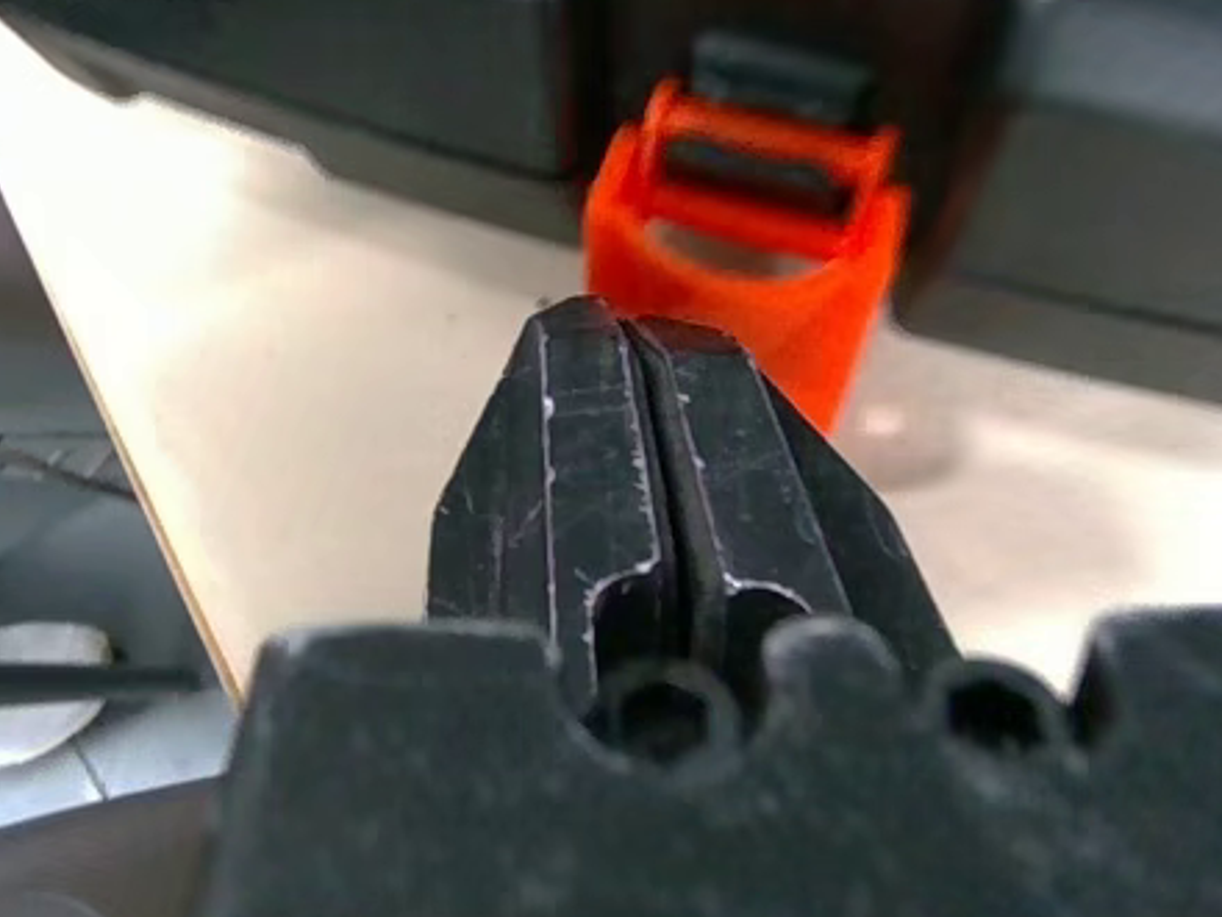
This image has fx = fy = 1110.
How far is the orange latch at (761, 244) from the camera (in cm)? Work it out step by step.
Real size ≈ 2.7 cm
Edge pixels: (592, 178), (887, 294)
Size in the image = √((887 - 592)² + (294 - 178)²) = 317 px
Distance = focal length · real size / size in the image = 1110 · 2.7 / 317 = 9.5 cm
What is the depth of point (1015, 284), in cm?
10.2
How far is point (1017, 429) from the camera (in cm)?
13.2
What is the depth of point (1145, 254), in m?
0.090
